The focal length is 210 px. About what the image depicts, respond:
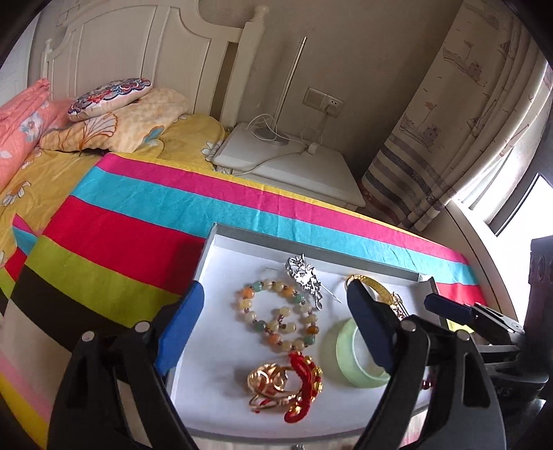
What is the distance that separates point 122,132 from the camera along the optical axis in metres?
0.47

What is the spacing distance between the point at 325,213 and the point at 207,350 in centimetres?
23.5

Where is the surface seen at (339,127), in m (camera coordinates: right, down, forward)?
(0.295, -0.467, 0.882)

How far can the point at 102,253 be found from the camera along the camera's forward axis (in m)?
0.15

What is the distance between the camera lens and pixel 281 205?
0.28 metres

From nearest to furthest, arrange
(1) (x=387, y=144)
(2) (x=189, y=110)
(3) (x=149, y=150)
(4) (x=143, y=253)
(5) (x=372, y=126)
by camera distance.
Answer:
1. (4) (x=143, y=253)
2. (3) (x=149, y=150)
3. (1) (x=387, y=144)
4. (2) (x=189, y=110)
5. (5) (x=372, y=126)

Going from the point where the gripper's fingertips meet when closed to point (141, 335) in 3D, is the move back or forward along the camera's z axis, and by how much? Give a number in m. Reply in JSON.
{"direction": "back", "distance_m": 0.067}

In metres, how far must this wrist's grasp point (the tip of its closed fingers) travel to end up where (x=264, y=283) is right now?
0.06

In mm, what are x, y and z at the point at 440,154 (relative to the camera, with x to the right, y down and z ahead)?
(582, -257, 552)

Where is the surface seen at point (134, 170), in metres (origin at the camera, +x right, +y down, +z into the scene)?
(-0.197, -0.080, 0.243)

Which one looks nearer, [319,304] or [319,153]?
[319,304]

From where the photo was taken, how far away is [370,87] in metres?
0.73

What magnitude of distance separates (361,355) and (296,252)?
122 mm

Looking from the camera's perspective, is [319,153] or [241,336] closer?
[241,336]

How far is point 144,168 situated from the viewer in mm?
252

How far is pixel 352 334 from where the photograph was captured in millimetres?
158

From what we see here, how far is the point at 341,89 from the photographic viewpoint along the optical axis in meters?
0.76

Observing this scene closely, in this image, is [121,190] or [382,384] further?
[121,190]

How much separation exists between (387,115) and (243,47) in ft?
2.32

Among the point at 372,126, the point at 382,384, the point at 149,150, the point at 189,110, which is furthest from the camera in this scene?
the point at 372,126

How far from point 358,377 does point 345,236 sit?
0.613 ft

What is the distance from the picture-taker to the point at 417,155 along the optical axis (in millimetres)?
608

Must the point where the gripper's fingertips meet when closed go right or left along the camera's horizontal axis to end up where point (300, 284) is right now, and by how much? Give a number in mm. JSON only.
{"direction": "right", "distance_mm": 23}

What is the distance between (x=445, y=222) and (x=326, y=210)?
0.49 metres

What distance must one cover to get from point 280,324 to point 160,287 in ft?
0.35

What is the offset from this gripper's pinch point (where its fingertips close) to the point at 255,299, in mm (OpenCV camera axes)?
(-17, 27, 46)

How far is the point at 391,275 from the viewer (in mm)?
230
